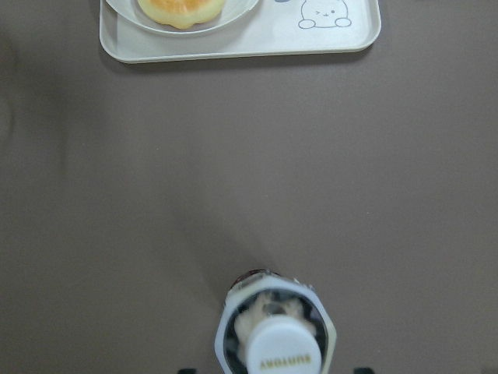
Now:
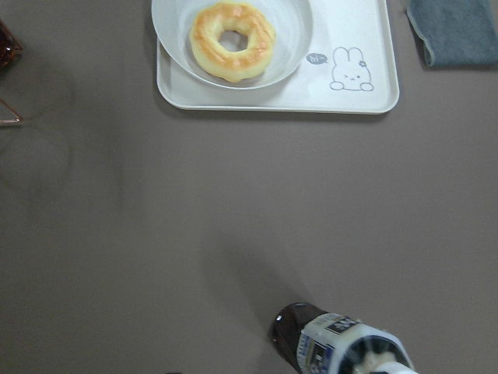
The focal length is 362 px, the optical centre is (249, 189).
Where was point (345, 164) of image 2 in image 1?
[316, 112]
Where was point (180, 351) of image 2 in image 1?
[125, 324]
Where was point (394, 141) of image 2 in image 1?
[378, 82]
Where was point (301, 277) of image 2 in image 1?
[263, 242]
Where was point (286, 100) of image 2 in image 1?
[247, 45]
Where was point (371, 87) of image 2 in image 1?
[348, 22]
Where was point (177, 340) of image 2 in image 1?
[122, 312]
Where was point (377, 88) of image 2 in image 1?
[355, 22]
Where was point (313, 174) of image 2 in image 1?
[278, 125]
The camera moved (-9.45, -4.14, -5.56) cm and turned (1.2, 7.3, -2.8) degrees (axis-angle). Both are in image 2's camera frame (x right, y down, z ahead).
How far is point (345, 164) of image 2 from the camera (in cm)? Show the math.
Same point in image 1: (316, 112)
Lens distortion: small
Corrected for the turn = (316, 112) rotated by (-1.2, -7.3, 2.8) degrees = (272, 123)
Shift in x = 272 - 345 = -73 px
Pixels from centre = 272 - 249 = 23 px
Depth = (focal length * move right - pixels from centre * move ahead) / shift = (362 * (-9.45) - 23 * (-5.56)) / (-73) = (-3420.9 - (-127.88)) / (-73) = -3293.02 / (-73) = 45.1 cm
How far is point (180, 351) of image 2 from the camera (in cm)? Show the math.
Same point in image 1: (125, 324)
Lens distortion: small
Corrected for the turn = (125, 324) rotated by (-1.2, -7.3, 2.8) degrees = (62, 333)
Shift in x = 62 - 180 = -118 px
Pixels from centre = 62 - 249 = -187 px
Depth = (focal length * move right - pixels from centre * move ahead) / shift = (362 * (-9.45) - (-187) * (-5.56)) / (-118) = (-3420.9 - 1039.72) / (-118) = -4460.62 / (-118) = 37.8 cm
